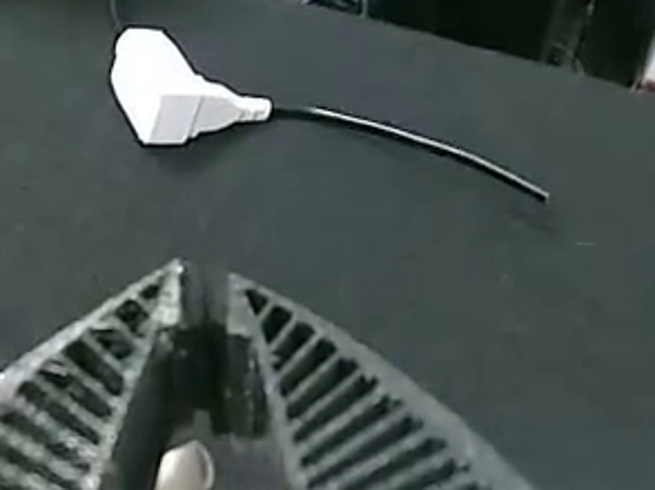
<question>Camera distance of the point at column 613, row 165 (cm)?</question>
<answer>37.2 cm</answer>
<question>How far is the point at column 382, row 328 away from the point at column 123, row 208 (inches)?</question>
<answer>3.6 in</answer>
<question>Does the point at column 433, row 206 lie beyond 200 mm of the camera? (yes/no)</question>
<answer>yes</answer>
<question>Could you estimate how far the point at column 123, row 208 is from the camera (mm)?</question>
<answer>324 mm</answer>
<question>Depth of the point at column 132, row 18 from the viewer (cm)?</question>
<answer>39.9 cm</answer>
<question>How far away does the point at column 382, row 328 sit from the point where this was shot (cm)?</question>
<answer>30.5 cm</answer>
